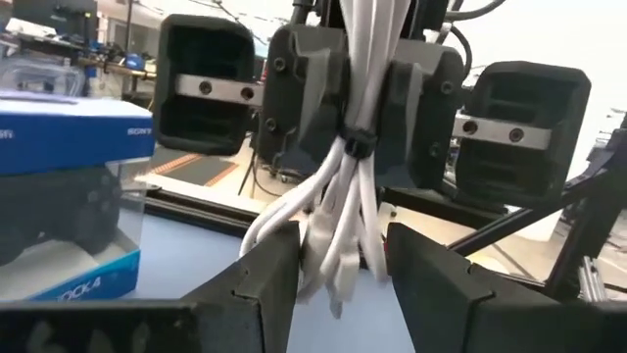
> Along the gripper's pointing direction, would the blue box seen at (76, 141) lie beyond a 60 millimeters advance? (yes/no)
Yes.
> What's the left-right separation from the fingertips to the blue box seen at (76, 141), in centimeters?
Estimate: 19.6 centimeters left.
